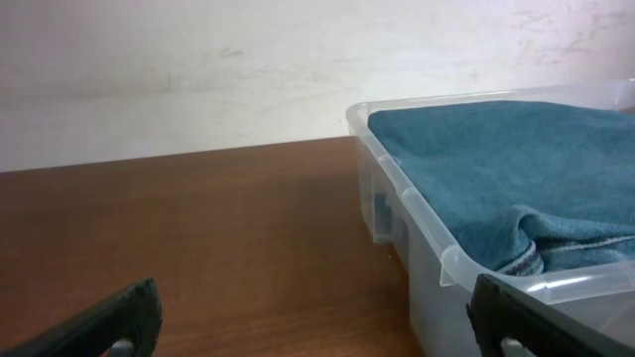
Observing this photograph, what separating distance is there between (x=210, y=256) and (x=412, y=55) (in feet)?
1.58

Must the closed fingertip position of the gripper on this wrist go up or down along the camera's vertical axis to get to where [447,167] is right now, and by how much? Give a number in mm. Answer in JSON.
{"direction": "up", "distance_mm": 44}

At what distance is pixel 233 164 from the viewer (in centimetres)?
56.0

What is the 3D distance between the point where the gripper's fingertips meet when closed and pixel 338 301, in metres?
0.22

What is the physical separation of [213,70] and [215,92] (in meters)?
0.04

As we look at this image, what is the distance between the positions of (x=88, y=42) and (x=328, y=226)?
47.4 cm

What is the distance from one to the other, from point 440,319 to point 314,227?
0.20 m

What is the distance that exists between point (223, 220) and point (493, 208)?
12.52 inches

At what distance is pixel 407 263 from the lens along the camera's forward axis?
1.077ft

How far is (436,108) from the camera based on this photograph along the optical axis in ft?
1.18

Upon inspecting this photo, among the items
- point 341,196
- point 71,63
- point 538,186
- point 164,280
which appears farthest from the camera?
point 71,63

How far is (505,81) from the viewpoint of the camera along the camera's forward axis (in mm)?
639

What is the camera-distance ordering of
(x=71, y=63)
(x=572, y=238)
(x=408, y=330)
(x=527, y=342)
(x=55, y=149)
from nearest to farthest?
(x=527, y=342) < (x=572, y=238) < (x=408, y=330) < (x=71, y=63) < (x=55, y=149)

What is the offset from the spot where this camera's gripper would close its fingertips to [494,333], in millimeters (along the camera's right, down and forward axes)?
(47, 7, -11)

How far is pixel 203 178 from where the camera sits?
0.52 m

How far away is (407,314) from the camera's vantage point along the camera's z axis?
28.5 cm

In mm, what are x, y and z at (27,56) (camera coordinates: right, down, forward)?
(-455, -193, 498)

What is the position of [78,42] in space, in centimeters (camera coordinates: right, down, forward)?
(-37.5, -21.5, 49.8)

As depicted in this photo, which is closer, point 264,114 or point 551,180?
point 551,180

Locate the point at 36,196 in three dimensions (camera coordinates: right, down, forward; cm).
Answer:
(-43.5, 2.6, 49.0)

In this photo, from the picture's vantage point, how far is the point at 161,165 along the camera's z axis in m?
0.57

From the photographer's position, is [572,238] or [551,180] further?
[551,180]

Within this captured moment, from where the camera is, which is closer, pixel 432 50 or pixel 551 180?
pixel 551 180

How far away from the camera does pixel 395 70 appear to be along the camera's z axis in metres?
0.59

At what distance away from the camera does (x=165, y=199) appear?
0.47 metres

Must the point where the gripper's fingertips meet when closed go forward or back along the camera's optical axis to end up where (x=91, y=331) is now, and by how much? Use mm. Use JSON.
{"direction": "back", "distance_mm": 28}

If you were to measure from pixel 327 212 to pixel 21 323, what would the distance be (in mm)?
326
